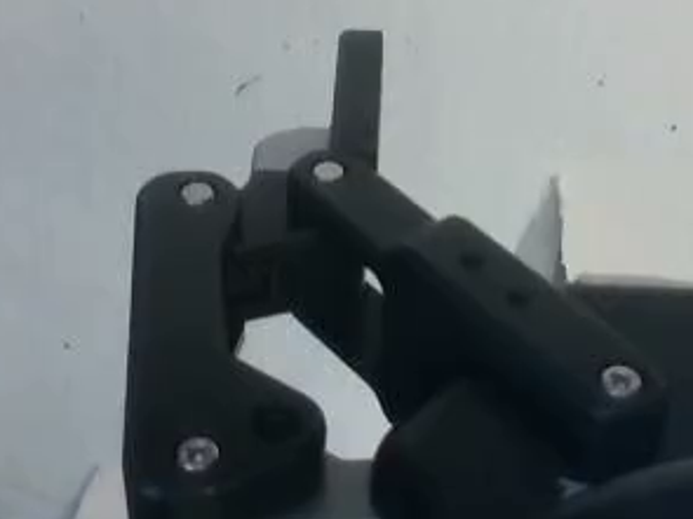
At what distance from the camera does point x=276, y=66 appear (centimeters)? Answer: 65.1
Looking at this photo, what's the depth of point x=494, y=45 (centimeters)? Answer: 63.3
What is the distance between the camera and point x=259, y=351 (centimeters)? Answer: 79.1
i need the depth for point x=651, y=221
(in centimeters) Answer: 70.2
